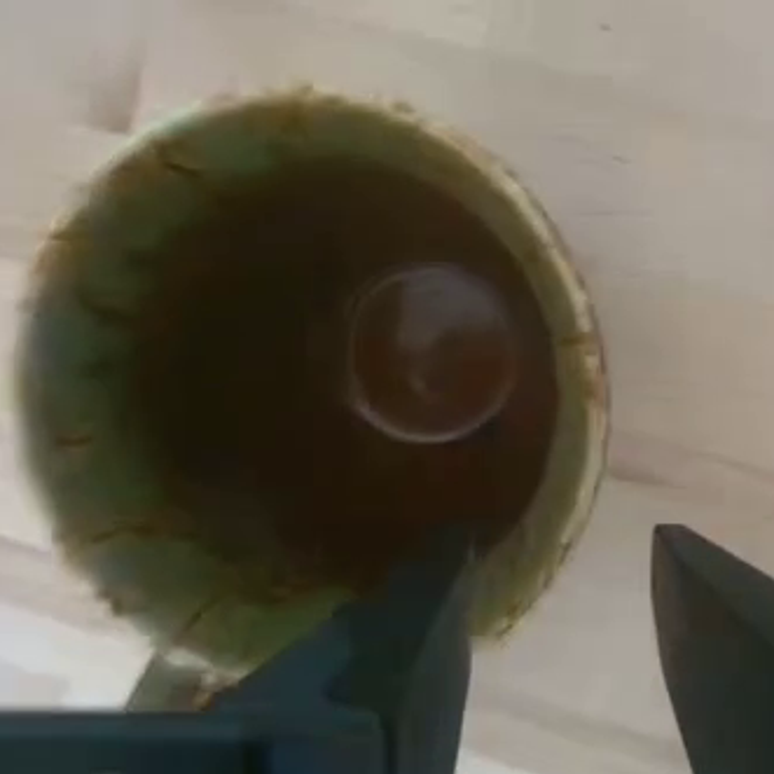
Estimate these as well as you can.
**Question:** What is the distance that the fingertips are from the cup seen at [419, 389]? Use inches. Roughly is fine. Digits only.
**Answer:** 5

